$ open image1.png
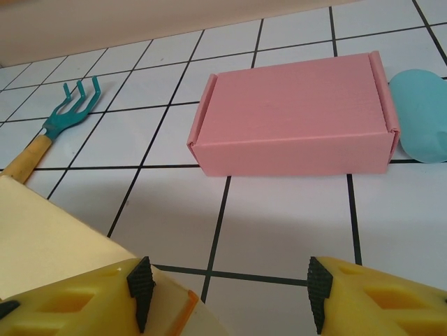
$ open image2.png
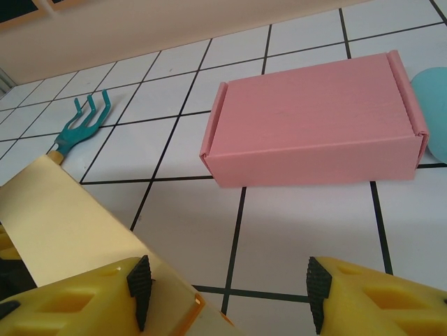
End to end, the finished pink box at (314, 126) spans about 0.156m.
